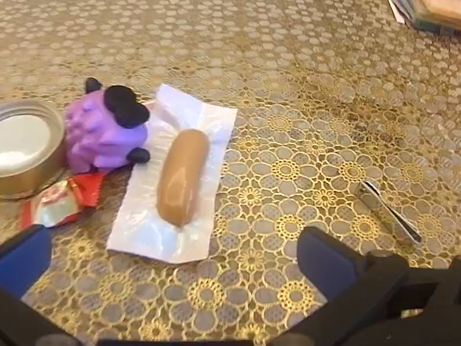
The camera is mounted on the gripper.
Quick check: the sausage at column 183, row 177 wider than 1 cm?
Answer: Yes.
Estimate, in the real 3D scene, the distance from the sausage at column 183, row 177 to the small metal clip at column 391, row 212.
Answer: 13.2 cm.
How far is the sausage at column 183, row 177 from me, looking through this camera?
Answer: 24.1 cm.
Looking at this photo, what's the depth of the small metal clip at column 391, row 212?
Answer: 22.0 cm.
